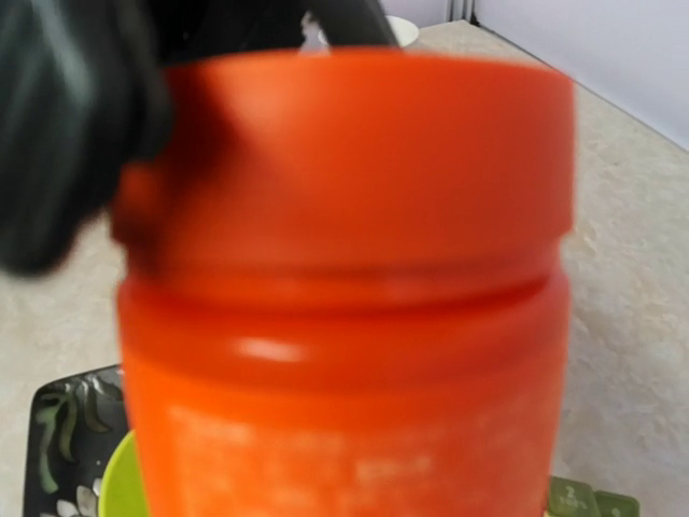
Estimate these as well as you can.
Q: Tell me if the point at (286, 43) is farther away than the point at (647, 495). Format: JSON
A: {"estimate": false}
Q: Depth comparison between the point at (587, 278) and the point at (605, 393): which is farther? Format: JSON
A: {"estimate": "point at (587, 278)"}
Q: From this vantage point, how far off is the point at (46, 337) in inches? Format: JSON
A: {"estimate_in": 15.7}
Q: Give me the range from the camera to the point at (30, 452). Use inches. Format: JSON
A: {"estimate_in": 11.9}
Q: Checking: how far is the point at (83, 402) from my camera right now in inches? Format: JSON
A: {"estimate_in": 13.2}
